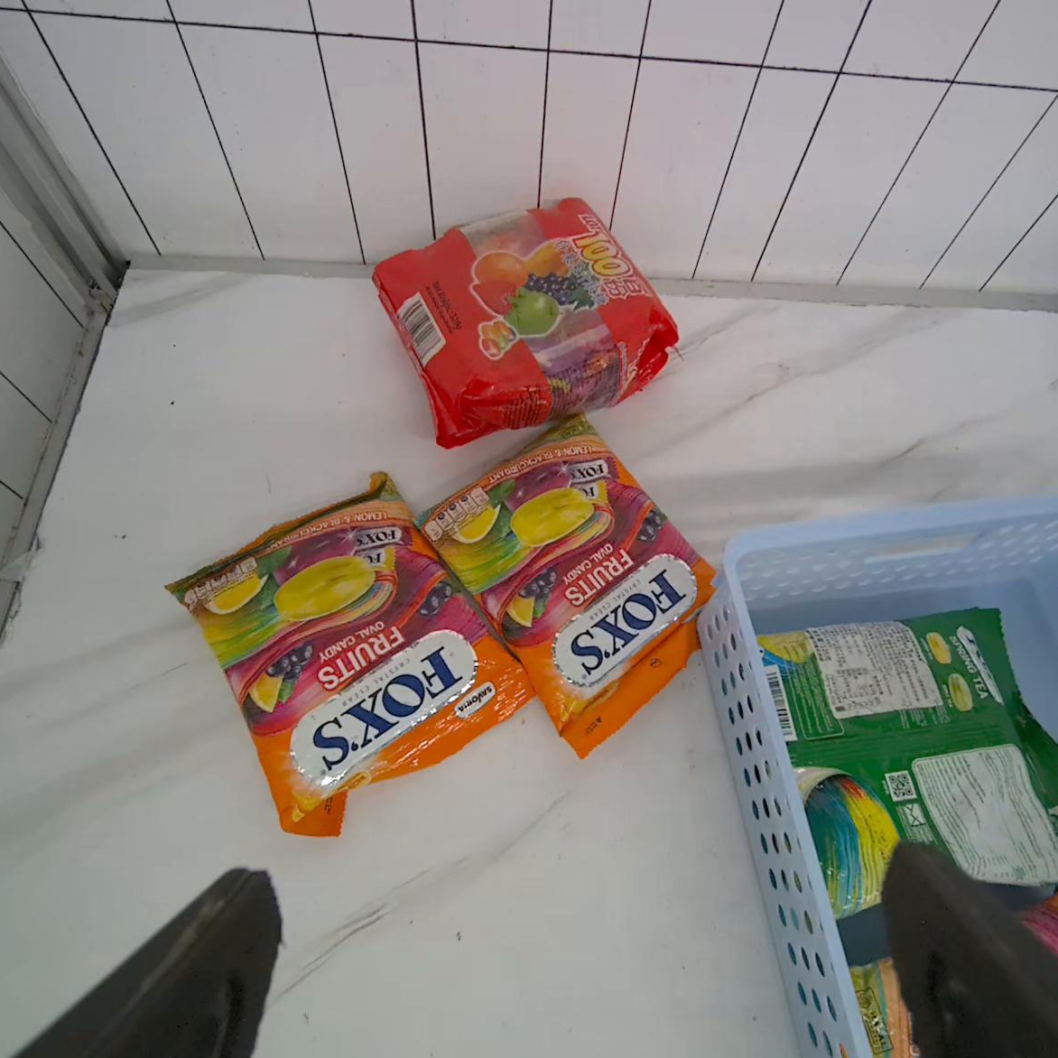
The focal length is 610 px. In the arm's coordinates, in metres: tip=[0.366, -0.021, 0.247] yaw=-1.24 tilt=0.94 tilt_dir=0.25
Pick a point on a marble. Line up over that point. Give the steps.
Marble: pixel (524, 923)
Spot straight below the gripper: (489, 876)
Offset right in the picture ~ 0.017 m
Offset up in the picture ~ -0.018 m
Picture right, in the arm's axes = (cos(yaw), sin(yaw)) = (cos(-1.24), sin(-1.24)) = (0.325, -0.946)
Picture up, in the arm's axes = (-sin(yaw), cos(yaw)) = (0.946, 0.325)
Move = offset right * picture right + offset up * picture up = 0.017 * (0.325, -0.946) + (-0.018) * (0.946, 0.325) = (-0.012, -0.022) m
Target = tip + move = (0.366, -0.021) + (-0.012, -0.022) = (0.354, -0.043) m
Length of the move = sqrt((-0.012)**2 + (-0.022)**2) = 0.025 m
Lined up to begin with (within 0.02 m)? 0.025 >= 0.02, so no
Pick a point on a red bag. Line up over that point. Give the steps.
Red bag: pixel (530, 318)
Spot straight below the gripper: (489, 876)
Offset right in the picture ~ 0.011 m
Offset up in the picture ~ 0.286 m
Picture right, in the arm's axes = (cos(yaw), sin(yaw)) = (cos(-1.24), sin(-1.24)) = (0.325, -0.946)
Picture up, in the arm's axes = (-sin(yaw), cos(yaw)) = (0.946, 0.325)
Move = offset right * picture right + offset up * picture up = 0.011 * (0.325, -0.946) + 0.286 * (0.946, 0.325) = (0.274, 0.083) m
Target = tip + move = (0.366, -0.021) + (0.274, 0.083) = (0.640, 0.062) m
Length of the move = sqrt(0.274**2 + 0.083**2) = 0.286 m
Lined up to begin with (within 0.02 m)? 0.286 >= 0.02, so no
